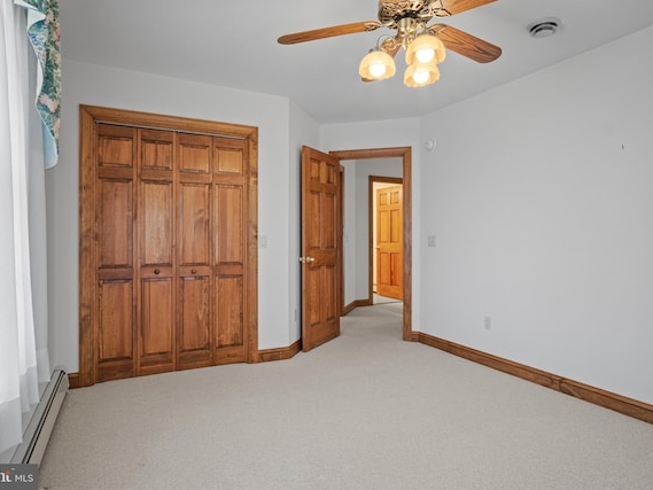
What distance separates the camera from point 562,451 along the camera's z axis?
7.16 feet

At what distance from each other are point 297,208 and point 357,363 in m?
1.63

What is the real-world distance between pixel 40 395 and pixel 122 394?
2.31 feet

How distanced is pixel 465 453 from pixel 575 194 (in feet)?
6.75

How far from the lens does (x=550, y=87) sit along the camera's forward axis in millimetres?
3184

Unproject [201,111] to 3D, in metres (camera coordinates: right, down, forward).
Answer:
(-1.10, -1.17, 3.56)

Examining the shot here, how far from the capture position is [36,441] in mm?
1944

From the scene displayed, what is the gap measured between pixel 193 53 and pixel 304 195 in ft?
5.28

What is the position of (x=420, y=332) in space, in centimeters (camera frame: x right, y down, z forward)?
(105, 97, 453)

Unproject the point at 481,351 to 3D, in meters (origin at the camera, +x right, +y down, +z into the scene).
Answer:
(1.44, 0.99, 3.78)

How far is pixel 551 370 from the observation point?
10.4 feet

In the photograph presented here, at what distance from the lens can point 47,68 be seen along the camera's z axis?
75.4 inches

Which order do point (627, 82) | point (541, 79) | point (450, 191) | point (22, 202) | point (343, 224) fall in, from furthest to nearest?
point (343, 224)
point (450, 191)
point (541, 79)
point (627, 82)
point (22, 202)

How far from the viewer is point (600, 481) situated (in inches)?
75.3

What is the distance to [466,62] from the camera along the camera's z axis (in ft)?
10.1

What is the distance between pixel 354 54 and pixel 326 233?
1.99 metres

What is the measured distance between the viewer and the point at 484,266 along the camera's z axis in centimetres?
378

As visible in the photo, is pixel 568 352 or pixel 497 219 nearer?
pixel 568 352

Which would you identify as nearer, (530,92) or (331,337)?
(530,92)

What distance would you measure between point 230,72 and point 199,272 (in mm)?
1712

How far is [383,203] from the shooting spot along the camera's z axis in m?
8.17

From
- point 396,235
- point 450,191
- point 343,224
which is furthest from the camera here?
point 396,235

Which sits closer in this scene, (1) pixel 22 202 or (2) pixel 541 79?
(1) pixel 22 202
